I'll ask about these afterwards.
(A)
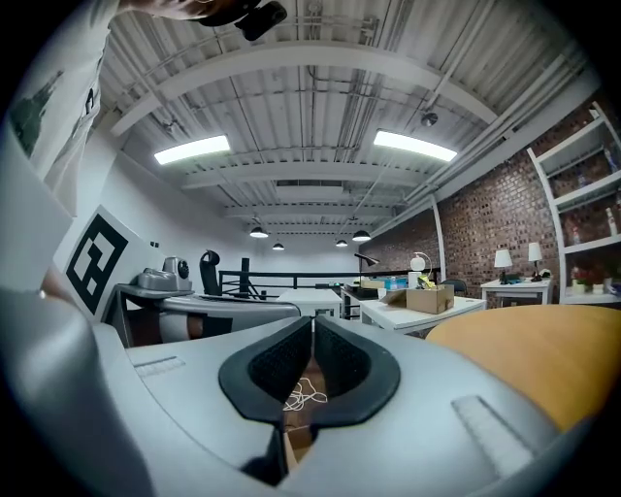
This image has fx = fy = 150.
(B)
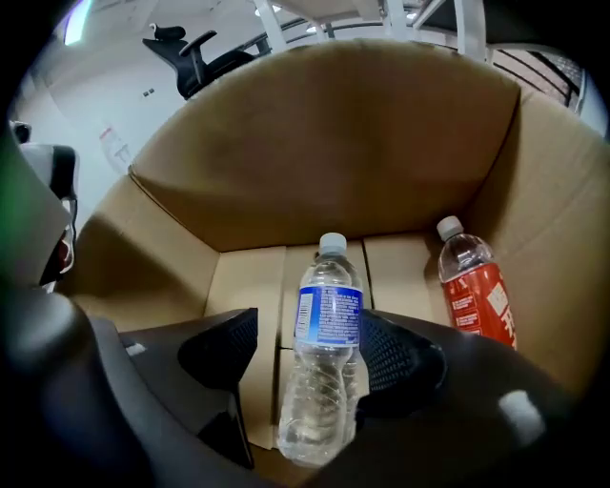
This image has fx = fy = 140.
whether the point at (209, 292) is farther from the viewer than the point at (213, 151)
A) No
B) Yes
B)
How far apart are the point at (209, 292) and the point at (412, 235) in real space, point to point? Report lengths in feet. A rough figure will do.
1ft
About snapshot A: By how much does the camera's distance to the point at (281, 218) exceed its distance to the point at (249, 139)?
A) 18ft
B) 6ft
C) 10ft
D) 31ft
C)
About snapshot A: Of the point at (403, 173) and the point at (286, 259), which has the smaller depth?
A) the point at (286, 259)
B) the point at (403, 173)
B)
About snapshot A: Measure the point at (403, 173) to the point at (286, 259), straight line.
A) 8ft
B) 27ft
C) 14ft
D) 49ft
C)
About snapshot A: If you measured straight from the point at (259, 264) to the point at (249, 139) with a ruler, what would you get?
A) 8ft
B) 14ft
B)
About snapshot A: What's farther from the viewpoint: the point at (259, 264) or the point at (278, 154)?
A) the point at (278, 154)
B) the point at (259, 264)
B)
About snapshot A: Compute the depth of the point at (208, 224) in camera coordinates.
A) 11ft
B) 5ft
A)
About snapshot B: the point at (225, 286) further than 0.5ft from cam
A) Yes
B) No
A)
